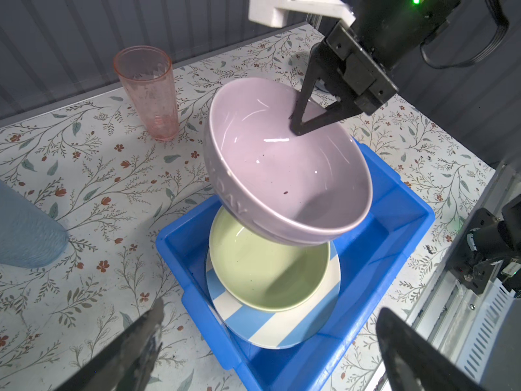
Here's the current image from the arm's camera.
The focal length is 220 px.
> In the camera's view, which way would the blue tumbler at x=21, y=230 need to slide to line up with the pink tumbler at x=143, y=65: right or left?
right
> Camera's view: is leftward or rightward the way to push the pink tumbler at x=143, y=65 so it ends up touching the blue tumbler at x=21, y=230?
leftward
